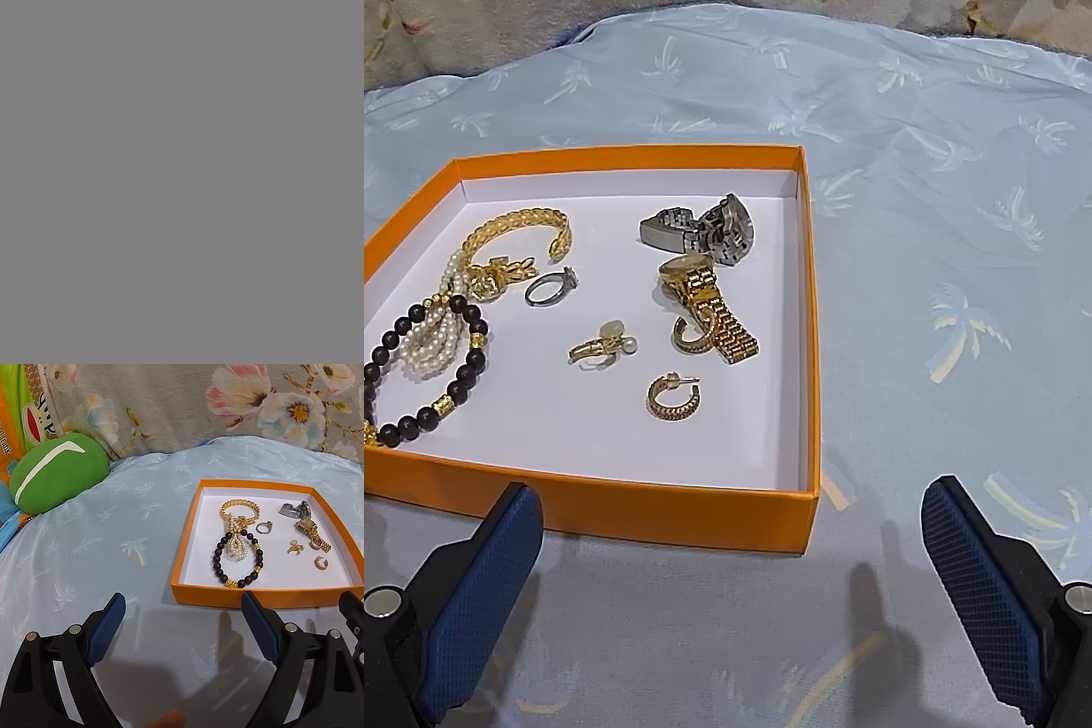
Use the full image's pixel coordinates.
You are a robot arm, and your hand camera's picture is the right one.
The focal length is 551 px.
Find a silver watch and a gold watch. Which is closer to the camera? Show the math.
Silver watch: at (703, 233), depth ≈ 25.0 cm
Gold watch: at (708, 304), depth ≈ 21.5 cm
Compare the depths: 21.5 < 25.0
Closer: gold watch
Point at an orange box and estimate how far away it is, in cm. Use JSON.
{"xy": [588, 510], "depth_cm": 13.5}
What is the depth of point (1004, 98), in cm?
34.9
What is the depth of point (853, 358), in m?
0.200
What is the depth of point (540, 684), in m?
0.114
